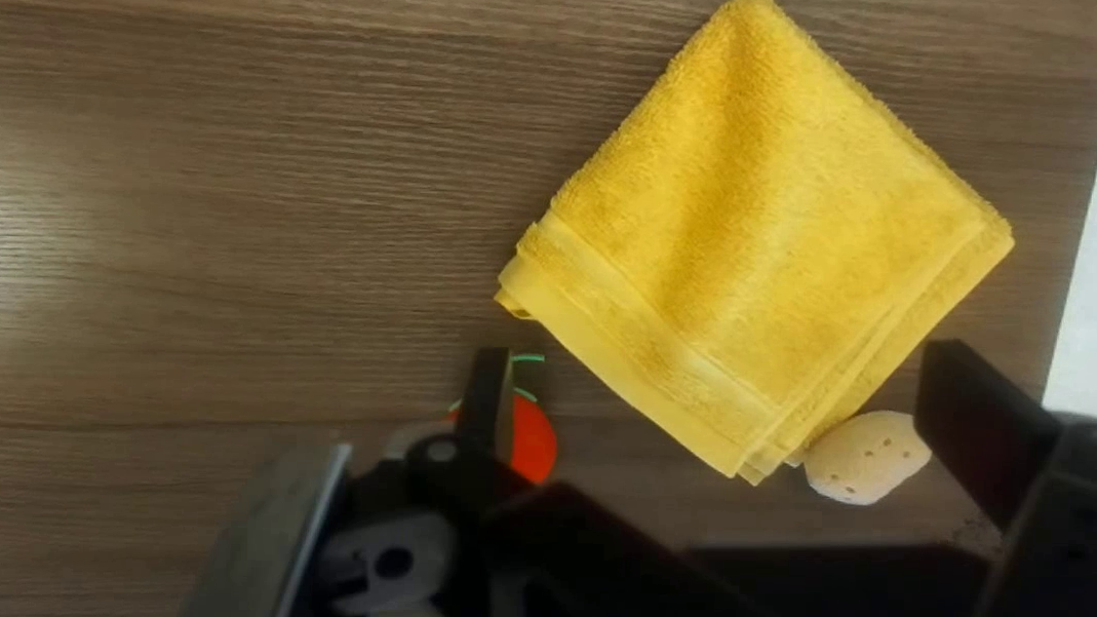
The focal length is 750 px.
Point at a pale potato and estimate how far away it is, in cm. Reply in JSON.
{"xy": [868, 456], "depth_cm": 37.1}
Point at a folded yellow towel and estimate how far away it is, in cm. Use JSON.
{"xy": [756, 238], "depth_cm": 33.7}
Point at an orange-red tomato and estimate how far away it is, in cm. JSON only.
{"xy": [533, 442], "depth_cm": 37.2}
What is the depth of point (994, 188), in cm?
35.4
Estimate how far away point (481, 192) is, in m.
0.346
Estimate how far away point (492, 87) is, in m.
0.334
